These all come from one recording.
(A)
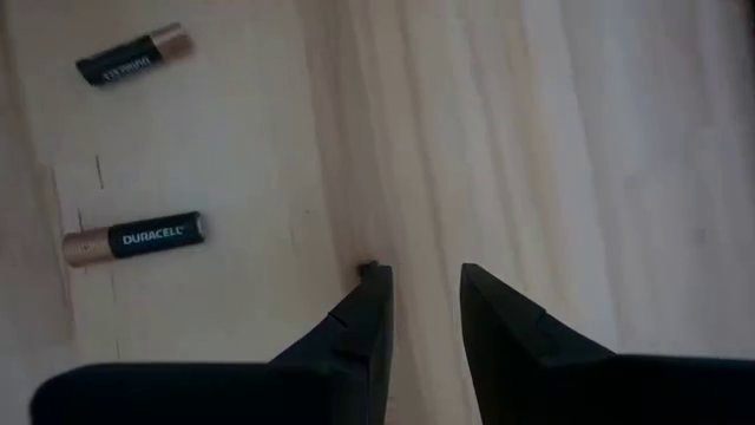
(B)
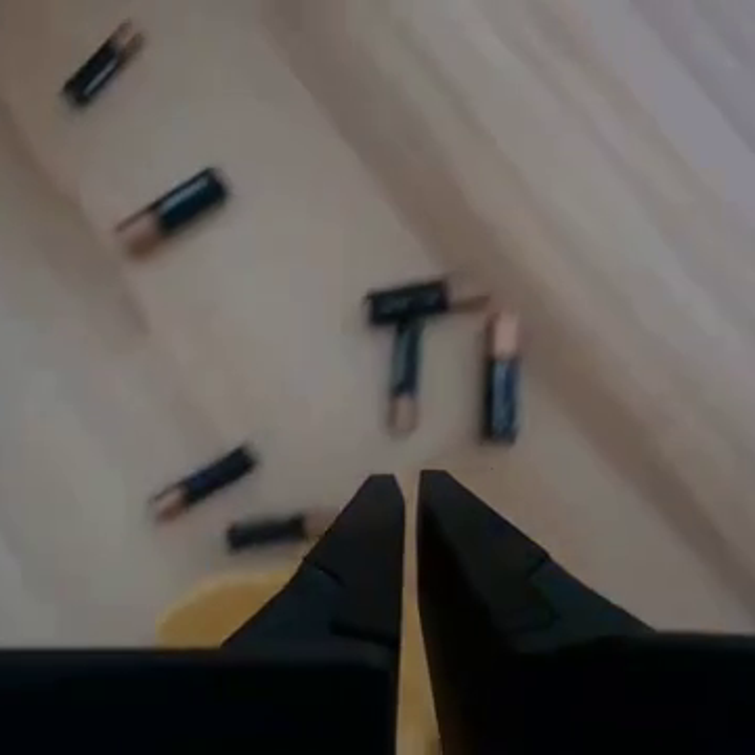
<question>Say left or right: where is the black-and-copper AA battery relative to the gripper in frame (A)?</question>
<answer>left</answer>
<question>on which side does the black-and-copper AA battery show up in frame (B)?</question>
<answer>left</answer>
